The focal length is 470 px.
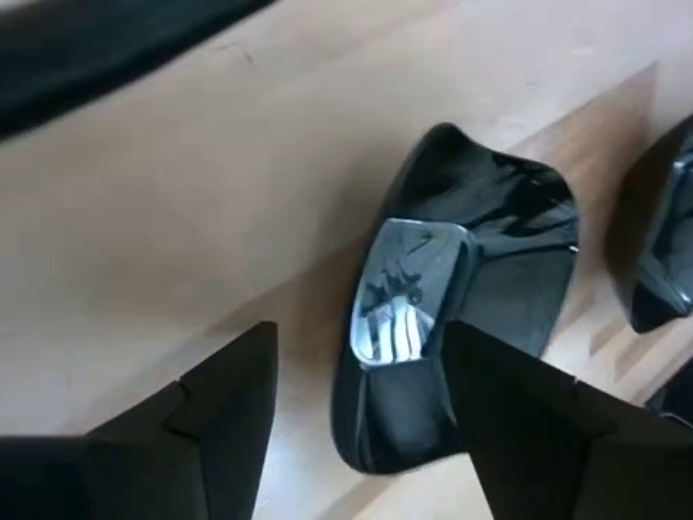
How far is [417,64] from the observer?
111 millimetres

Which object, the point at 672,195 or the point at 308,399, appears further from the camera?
the point at 672,195

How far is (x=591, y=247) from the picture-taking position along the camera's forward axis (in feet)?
0.616

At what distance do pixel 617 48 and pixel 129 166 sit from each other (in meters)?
0.155

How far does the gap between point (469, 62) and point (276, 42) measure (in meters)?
0.055

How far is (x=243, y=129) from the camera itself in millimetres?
91

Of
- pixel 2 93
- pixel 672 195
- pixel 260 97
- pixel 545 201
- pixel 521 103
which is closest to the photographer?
pixel 2 93

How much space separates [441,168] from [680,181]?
0.384ft

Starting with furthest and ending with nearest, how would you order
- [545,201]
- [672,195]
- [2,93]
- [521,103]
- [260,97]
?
[672,195]
[521,103]
[545,201]
[260,97]
[2,93]

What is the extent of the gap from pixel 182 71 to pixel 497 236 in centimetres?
7.5

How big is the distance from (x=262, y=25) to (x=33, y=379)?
79 mm

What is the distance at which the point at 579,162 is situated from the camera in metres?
0.164

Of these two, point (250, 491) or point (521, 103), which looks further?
point (521, 103)

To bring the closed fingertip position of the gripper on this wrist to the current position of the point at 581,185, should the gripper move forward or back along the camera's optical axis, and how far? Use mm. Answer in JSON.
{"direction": "forward", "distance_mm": 59}

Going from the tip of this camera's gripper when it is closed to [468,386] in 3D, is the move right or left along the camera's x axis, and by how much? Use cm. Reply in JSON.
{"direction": "right", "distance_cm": 2.0}

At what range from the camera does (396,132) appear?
114mm

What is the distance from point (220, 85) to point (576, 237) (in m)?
0.093

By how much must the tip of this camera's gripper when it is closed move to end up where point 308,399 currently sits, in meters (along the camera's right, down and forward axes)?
(-0.014, 0.017, 0.016)

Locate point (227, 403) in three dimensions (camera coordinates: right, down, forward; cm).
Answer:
(-1.7, 2.1, 6.7)

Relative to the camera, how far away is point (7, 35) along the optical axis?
0.213 ft

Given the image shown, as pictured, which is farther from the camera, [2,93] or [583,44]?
[583,44]

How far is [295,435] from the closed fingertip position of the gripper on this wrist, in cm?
3.8

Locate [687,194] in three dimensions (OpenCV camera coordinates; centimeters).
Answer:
(12.0, -2.3, 17.0)

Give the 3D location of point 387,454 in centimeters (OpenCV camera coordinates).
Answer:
(1.0, 4.7, 11.4)

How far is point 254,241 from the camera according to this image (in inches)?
4.01

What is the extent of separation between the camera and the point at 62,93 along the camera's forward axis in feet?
0.234

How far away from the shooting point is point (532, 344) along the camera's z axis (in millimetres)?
130
